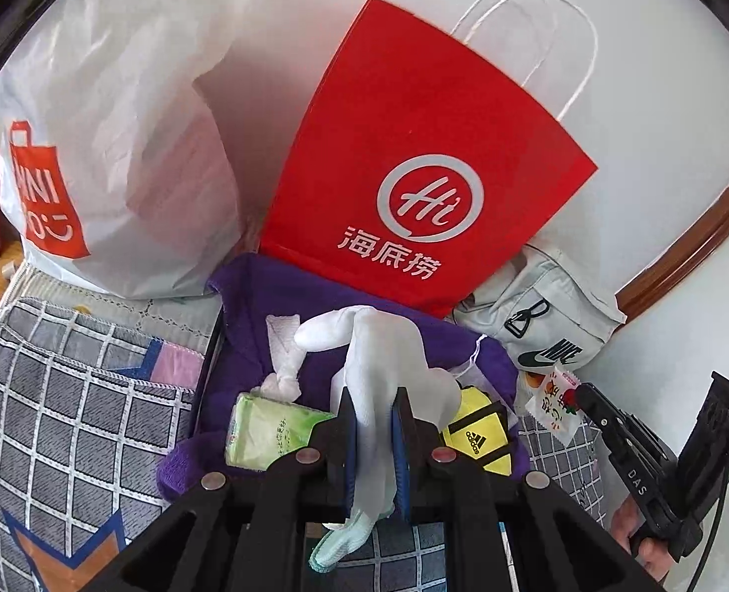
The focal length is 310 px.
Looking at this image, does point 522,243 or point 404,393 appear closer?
point 404,393

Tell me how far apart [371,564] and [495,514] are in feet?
0.727

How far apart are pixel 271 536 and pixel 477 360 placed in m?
0.356

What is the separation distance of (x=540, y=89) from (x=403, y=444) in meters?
0.369

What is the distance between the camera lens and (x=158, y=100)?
3.82 inches

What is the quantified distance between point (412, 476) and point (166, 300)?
26.0 centimetres

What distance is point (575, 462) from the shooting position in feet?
1.224

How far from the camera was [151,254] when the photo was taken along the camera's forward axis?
0.583ft

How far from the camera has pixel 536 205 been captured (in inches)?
9.01

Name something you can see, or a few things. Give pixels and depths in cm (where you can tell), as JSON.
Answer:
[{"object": "red paper bag", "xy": [408, 172], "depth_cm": 21.2}, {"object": "purple towel", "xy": [288, 292], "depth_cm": 28.2}, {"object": "green tissue pack", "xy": [268, 436], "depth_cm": 18.3}, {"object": "white plastic bag", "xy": [114, 148]}, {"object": "checked blanket", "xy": [69, 411]}, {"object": "green cuff", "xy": [343, 543]}]

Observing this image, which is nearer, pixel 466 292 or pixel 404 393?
pixel 404 393

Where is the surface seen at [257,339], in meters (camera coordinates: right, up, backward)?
(-0.094, -0.037, -0.255)

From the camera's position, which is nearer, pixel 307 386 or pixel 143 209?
pixel 143 209

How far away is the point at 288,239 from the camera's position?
0.877 feet

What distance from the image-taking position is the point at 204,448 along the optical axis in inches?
6.47

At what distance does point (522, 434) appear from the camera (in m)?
0.347

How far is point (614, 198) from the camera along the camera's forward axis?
1.142ft

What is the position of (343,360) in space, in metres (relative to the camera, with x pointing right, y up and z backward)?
(-0.021, -0.061, -0.286)
